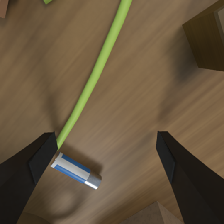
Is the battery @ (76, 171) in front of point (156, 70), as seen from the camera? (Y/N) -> N.
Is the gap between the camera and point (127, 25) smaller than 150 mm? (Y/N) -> Y.
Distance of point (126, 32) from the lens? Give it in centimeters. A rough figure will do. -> Point (126, 32) sits about 10 cm away.
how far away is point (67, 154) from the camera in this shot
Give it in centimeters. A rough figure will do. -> Looks like 14 cm.
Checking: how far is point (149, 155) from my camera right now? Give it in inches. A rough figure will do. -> Maybe 6 in.
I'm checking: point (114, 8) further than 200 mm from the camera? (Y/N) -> N.
